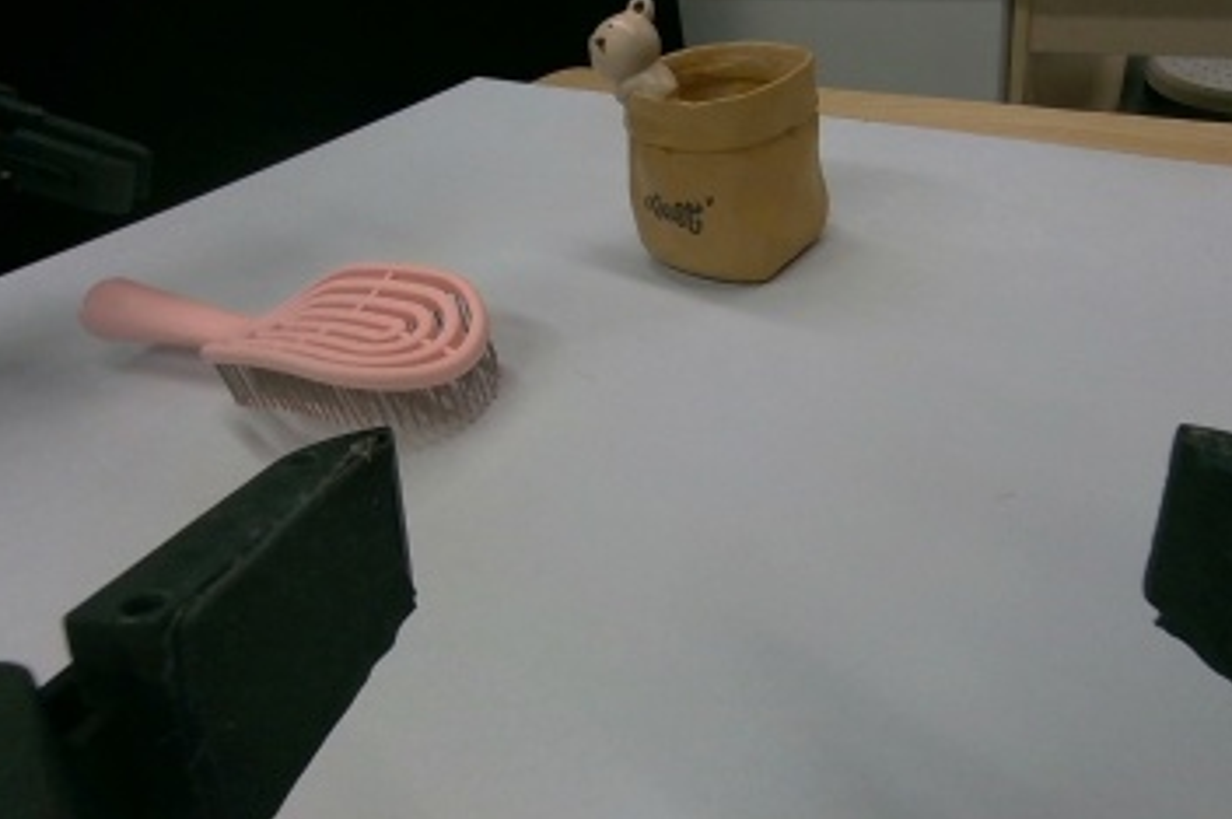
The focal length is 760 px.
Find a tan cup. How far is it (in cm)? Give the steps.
Pixel: (729, 201)
Edge pixels: (630, 167), (818, 159)
Size in pixels = √((818 - 630)² + (167 - 159)²) = 188 px
Real size ≈ 7.6 cm
Distance = focal length × real size / size in pixels = 760 × 7.6 / 188 = 30.7 cm
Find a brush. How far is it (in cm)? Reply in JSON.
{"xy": [369, 355], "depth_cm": 26.3}
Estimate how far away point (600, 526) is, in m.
0.23
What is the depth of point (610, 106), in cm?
53.9
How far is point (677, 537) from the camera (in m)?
0.22
